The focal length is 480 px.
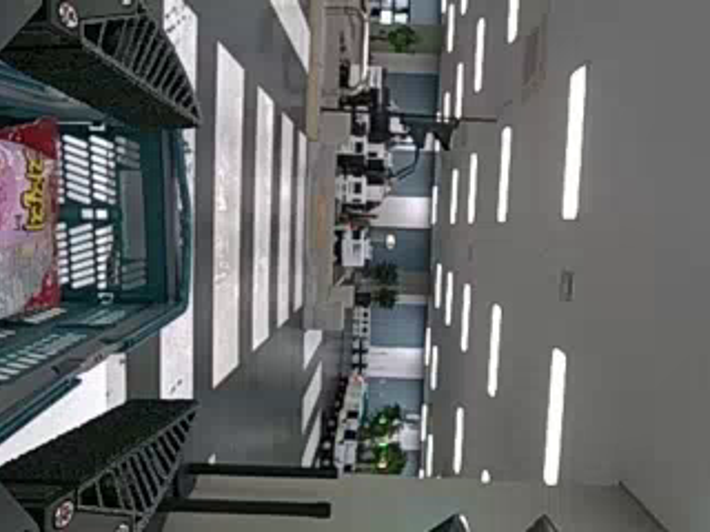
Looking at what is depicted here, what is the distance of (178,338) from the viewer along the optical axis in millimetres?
2670

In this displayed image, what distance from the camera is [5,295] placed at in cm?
40.9

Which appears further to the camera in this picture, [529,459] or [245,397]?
[529,459]

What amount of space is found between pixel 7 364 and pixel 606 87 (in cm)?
401.9

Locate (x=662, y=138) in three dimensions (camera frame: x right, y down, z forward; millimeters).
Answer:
(1802, -750, 2707)

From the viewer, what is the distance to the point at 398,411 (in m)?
11.027

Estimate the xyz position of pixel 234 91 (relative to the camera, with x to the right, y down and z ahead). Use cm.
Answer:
(-83.8, -121.8, 339.1)

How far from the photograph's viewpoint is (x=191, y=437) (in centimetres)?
292.2

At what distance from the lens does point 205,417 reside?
10.272 feet

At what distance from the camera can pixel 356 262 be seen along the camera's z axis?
9.429 m

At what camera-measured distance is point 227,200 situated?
3.353m

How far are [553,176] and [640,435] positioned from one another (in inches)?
100.52

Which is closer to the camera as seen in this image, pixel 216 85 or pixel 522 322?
pixel 216 85

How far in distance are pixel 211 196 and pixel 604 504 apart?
3.036 meters

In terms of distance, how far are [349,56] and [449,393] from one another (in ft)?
23.751

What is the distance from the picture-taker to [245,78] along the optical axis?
143.39 inches

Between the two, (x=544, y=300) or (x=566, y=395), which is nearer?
(x=566, y=395)
